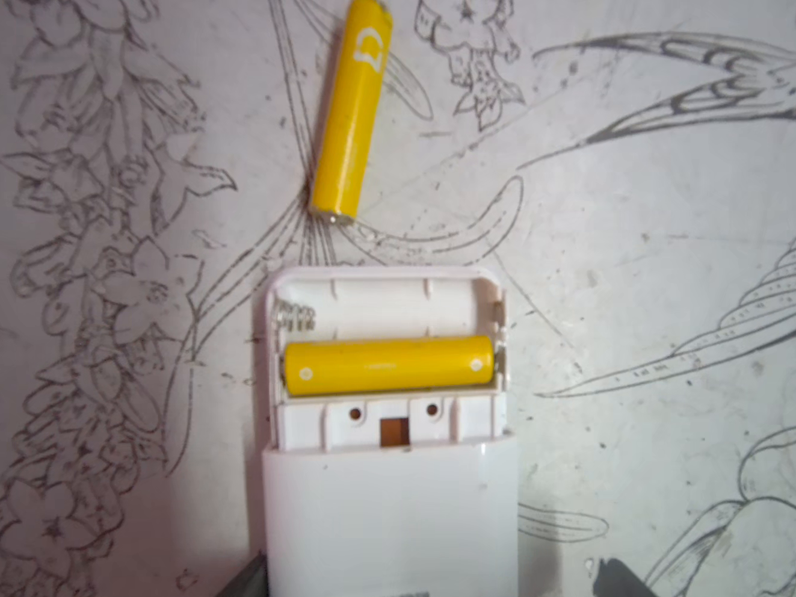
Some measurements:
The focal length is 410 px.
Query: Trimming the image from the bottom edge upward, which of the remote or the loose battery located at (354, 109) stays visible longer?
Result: the loose battery
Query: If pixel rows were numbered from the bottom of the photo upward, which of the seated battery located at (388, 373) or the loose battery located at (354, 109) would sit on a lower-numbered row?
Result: the seated battery
